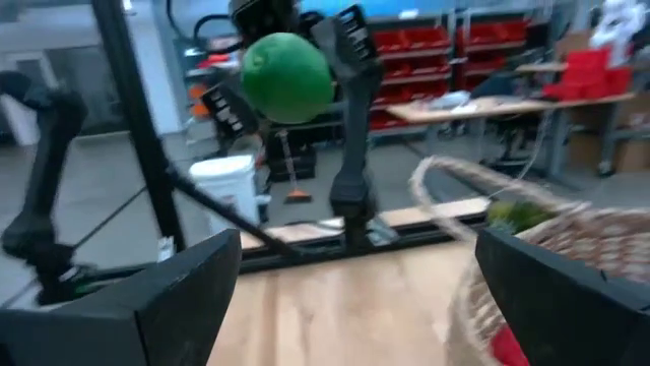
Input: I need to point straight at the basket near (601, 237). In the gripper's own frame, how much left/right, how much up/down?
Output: Go 10.8 inches right and 4.5 inches down.
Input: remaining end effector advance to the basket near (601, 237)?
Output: 7.9 inches or so.
